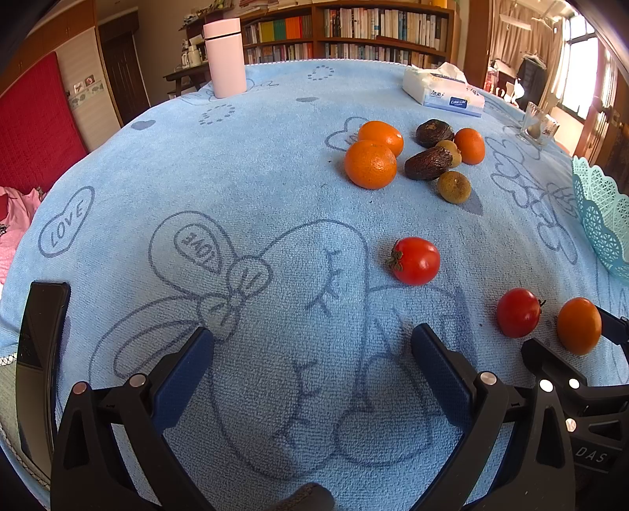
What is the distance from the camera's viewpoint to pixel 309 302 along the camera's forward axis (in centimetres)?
11.9

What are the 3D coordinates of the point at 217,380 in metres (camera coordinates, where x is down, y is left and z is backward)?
(0.056, 0.043, -0.095)

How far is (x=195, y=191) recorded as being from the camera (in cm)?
17.7

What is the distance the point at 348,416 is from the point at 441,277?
0.09 meters

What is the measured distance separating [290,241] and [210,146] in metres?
0.16

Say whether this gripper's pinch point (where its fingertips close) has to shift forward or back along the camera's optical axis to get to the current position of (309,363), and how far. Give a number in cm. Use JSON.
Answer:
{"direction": "back", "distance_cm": 3.0}

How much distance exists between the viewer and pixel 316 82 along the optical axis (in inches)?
13.75

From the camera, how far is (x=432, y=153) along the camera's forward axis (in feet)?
0.51

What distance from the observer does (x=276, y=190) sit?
0.17 metres

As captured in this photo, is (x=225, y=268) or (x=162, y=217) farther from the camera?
(x=162, y=217)

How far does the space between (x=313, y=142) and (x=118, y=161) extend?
21.3 cm

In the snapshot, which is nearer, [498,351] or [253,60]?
[498,351]

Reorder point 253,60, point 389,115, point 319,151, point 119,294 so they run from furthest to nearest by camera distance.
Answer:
point 253,60 > point 389,115 > point 319,151 > point 119,294

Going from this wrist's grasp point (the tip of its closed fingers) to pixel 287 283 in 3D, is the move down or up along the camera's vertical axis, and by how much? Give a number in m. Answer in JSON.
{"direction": "up", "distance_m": 0.022}

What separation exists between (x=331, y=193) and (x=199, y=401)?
0.502 feet

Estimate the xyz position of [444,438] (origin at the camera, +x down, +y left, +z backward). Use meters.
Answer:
(0.081, -0.060, -0.074)

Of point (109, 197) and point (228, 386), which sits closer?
point (228, 386)

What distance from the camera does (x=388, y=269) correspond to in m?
0.13

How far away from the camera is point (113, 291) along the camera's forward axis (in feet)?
0.40

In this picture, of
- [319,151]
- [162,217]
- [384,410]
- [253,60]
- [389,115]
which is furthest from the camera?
[253,60]

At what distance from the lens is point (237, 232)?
0.15 metres

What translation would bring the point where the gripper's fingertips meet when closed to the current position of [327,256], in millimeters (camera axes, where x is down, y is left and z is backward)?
(-36, -9, -6)

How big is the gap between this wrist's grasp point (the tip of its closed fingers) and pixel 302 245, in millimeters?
45

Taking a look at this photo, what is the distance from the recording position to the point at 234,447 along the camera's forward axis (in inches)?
3.03

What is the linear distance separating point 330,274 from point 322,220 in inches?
1.61

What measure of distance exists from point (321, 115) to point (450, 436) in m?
0.31

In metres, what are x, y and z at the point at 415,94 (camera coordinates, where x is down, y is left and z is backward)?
(-0.266, -0.167, -0.299)
